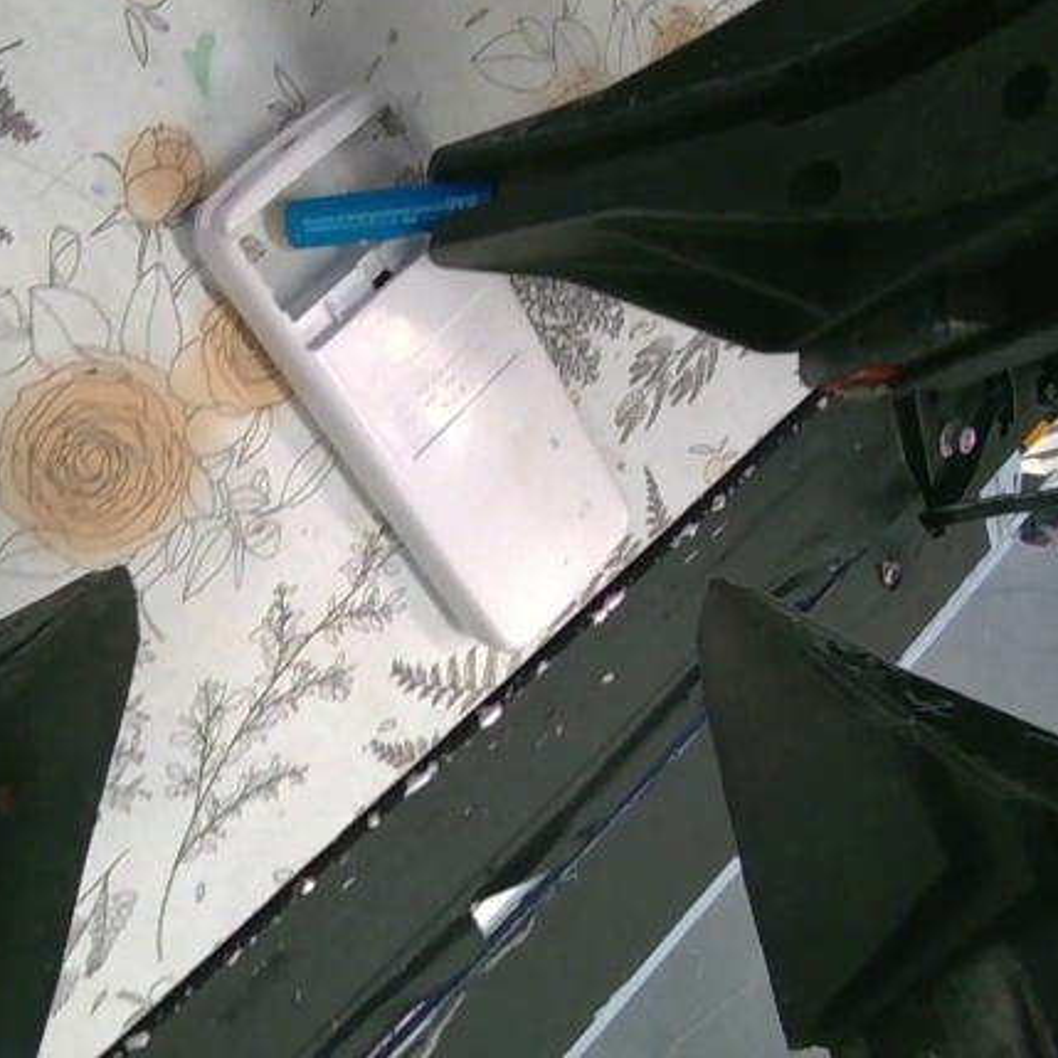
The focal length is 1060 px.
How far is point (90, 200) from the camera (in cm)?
20.0
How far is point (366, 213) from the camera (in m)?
0.209
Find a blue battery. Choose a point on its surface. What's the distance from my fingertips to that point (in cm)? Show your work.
Where the fingertips would meet: at (418, 611), depth ≈ 14.9 cm
Blue battery: at (361, 218), depth ≈ 20.9 cm
Ahead = object depth − fingertip depth = 20.9 − 14.9 = 6.0 cm
Right of the fingertips ≈ -1.2 cm
Down from the fingertips ≈ -7.0 cm
Total distance = √(ahead² + right² + down²) = √(6.0² + (-1.2)² + (-7.0)²) = 9.3 cm
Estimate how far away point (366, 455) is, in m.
0.227
